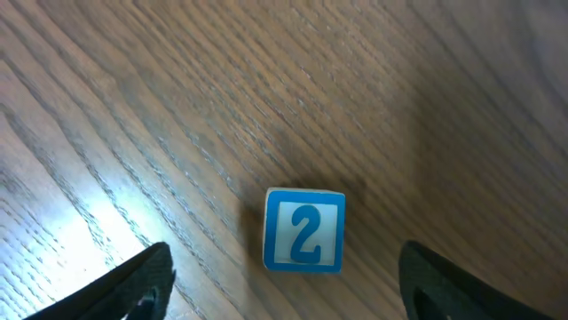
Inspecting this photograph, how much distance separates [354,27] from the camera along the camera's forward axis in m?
0.146

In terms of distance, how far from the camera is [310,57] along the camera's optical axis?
0.144 metres

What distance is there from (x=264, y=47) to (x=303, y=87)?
2.8cm

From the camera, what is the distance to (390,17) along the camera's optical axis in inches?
5.80

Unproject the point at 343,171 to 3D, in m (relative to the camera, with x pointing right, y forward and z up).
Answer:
(0.031, 0.141, -0.006)

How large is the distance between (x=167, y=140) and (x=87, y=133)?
0.123ft

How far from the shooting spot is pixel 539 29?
15.2 cm

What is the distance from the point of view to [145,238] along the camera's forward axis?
0.134m

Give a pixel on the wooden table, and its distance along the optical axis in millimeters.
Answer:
(177,106), 138 millimeters

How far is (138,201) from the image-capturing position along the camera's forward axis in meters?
0.134

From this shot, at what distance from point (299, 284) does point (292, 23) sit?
12.8 centimetres

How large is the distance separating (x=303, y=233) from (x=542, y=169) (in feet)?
0.441

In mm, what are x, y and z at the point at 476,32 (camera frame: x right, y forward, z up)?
(102, 150, 66)

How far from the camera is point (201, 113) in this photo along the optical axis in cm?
13.9

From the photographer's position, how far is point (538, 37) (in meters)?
0.151
